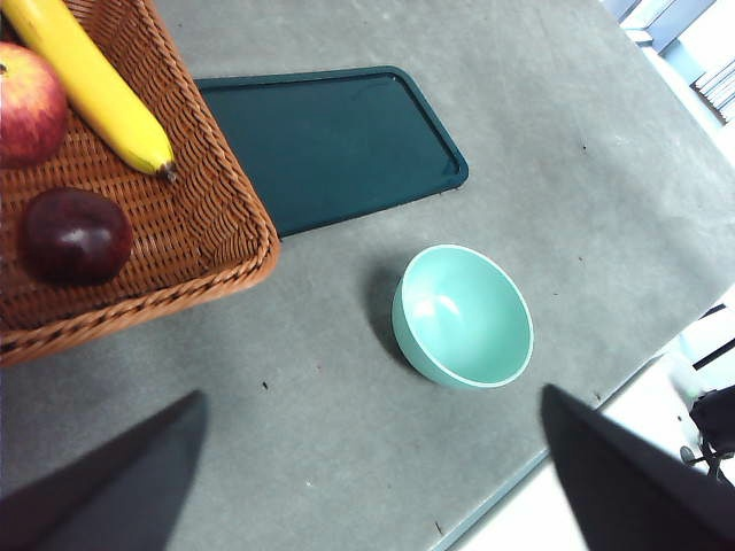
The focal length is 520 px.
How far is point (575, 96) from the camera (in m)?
0.76
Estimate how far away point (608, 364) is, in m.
0.53
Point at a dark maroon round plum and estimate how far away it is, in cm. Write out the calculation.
Position in the image: (75, 235)
Endpoints: (75, 188), (75, 286)
Apparent size = 286 - 188 = 98 px
Physical size: about 5.6 cm
Distance from the camera = focal length * physical size / apparent size = 520 * 5.6 / 98 = 29.7 cm
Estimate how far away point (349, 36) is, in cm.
59.5
